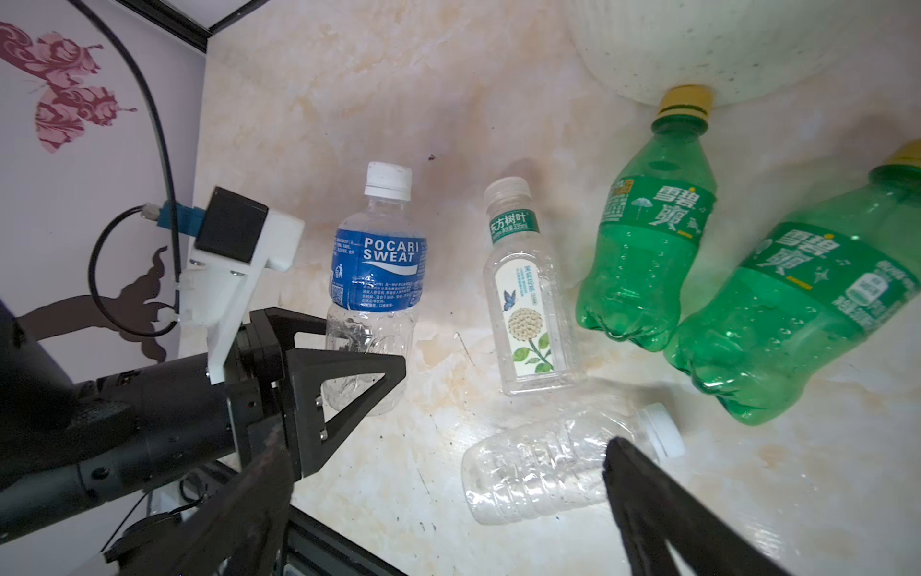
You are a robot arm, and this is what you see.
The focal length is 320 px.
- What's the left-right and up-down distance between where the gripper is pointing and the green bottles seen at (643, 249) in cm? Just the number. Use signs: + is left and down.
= [-12.4, -1.0]
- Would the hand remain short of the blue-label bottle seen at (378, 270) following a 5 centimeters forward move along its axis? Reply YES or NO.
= YES
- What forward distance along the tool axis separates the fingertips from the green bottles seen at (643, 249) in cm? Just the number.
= 12.2
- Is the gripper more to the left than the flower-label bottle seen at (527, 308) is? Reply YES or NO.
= YES
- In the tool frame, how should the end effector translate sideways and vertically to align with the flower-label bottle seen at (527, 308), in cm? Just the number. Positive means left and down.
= [-6.0, +3.7]
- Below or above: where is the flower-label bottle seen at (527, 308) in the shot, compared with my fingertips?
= above
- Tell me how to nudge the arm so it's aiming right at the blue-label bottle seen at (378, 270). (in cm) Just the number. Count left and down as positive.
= [+3.9, -0.1]
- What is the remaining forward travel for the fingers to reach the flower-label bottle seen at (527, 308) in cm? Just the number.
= 13.3
